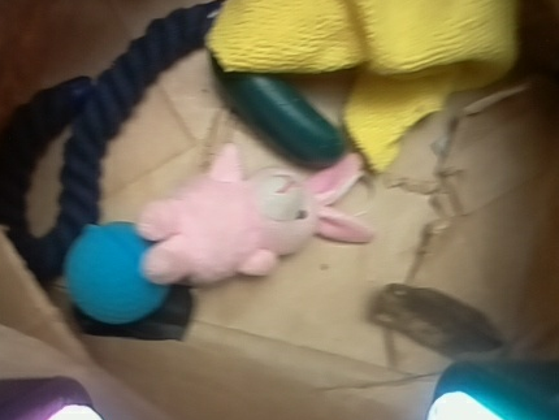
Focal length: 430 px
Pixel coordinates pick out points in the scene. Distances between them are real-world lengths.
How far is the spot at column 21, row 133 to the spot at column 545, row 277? Roughly 25.7 centimetres
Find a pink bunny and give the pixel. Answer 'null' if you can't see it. column 245, row 221
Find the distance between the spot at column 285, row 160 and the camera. Roughly 20.6 centimetres
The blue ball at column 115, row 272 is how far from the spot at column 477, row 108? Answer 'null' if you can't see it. Roughly 17.7 centimetres
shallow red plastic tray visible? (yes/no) No
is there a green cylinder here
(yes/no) Yes
